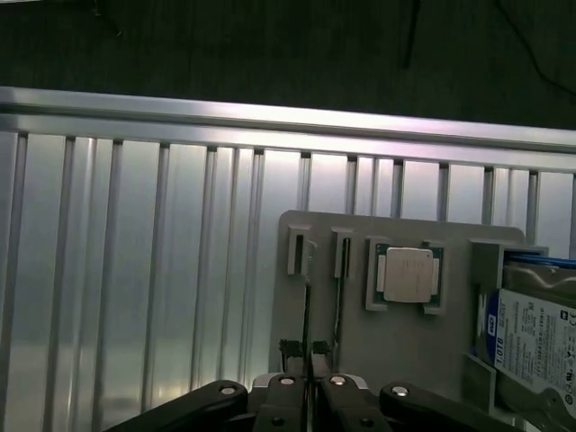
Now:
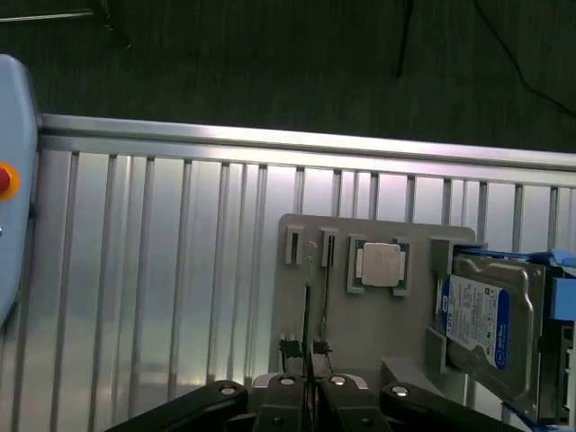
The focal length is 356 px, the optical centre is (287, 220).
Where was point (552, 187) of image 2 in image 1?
out of view
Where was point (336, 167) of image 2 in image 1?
[350, 153]
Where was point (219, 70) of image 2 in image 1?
[215, 59]
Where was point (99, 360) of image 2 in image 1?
[52, 395]
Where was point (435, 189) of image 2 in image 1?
[474, 180]
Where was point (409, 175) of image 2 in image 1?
[441, 163]
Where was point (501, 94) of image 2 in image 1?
[516, 85]
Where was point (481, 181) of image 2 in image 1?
[531, 170]
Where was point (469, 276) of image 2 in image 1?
[529, 292]
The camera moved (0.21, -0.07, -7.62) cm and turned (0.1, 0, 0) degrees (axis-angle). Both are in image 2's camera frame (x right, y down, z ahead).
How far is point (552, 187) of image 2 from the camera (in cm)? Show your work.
Match in image 1: out of view, so can't triangulate
Depth by eye ~ 38.7 cm
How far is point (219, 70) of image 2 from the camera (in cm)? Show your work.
Match in image 1: (215, 59)
Lens distortion: small
With the camera's turn undone = (215, 59) rotated by (-0.1, 0, 0) degrees = (215, 60)
Shift in y = 60 - 70 = -10 px
Pixels from centre = 60 - 220 = -160 px
Depth = (focal length * move down - pixels from centre * move ahead) / shift = (356 * (-0.07) - (-160) * (-7.62)) / (-10) = (-24.92 - 1219.2) / (-10) = -1244.12 / (-10) = 124.4 cm
